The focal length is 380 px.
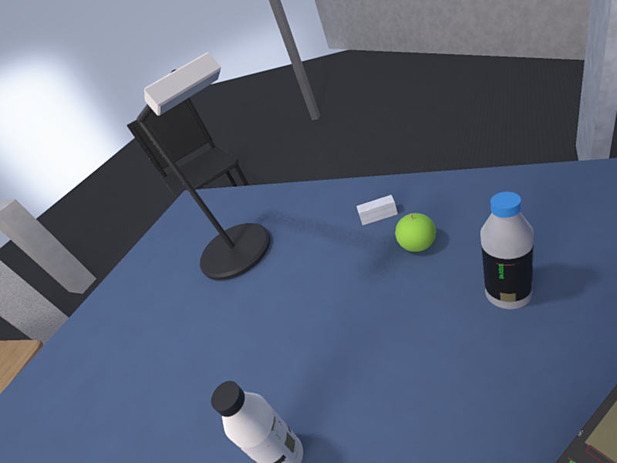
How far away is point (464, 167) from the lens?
2.285m

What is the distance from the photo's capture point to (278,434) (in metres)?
0.405

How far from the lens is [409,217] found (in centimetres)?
61.4

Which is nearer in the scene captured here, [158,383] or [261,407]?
[261,407]

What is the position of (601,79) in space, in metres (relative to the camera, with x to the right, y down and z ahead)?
(1.114, -0.580, 1.449)

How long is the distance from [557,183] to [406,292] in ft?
1.072

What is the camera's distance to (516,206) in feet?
1.354

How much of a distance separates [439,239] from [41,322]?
224.1cm

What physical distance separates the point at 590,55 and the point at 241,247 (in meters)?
1.815

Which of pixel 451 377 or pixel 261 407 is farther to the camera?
pixel 451 377

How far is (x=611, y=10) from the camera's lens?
1.300 metres

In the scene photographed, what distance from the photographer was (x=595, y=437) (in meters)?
0.294

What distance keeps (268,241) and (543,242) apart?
0.477m

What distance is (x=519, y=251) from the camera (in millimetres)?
436

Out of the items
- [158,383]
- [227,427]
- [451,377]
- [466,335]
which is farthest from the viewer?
[158,383]

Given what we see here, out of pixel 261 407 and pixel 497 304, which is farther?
pixel 497 304

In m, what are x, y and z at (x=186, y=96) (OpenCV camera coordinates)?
(-0.142, -0.157, 0.442)

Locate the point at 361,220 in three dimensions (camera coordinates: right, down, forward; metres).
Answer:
(0.100, -0.021, 0.721)

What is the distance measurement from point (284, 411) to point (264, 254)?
12.74 inches

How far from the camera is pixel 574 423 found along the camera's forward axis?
15.22 inches

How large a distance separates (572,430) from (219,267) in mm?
592

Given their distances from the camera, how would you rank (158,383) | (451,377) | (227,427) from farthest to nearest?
1. (158,383)
2. (451,377)
3. (227,427)

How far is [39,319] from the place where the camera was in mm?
2052
